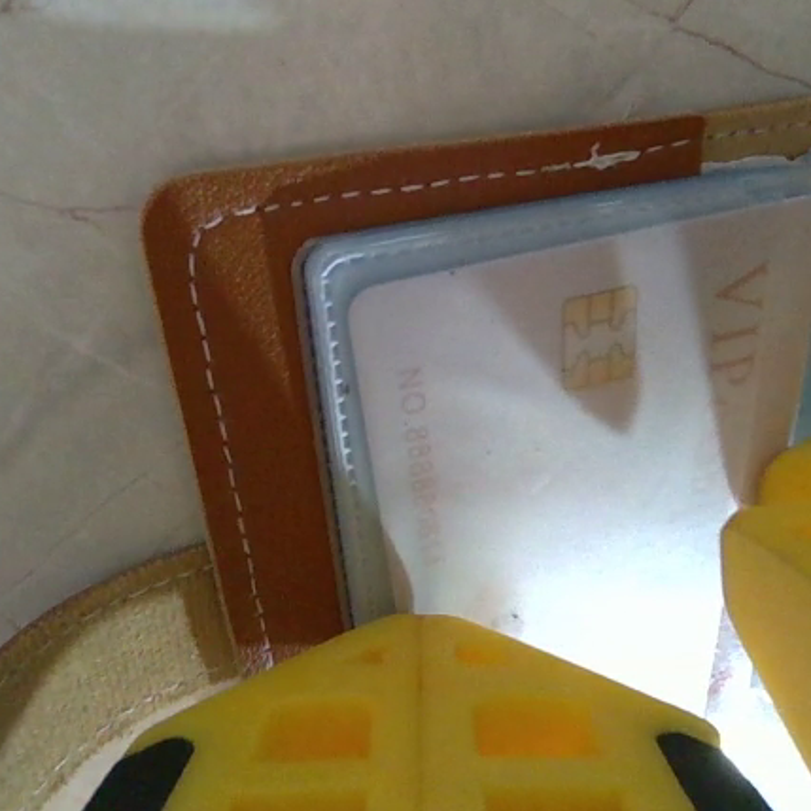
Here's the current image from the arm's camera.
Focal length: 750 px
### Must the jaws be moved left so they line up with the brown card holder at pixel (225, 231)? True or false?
True.

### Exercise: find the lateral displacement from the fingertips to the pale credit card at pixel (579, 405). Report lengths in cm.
Right by 1.8 cm.

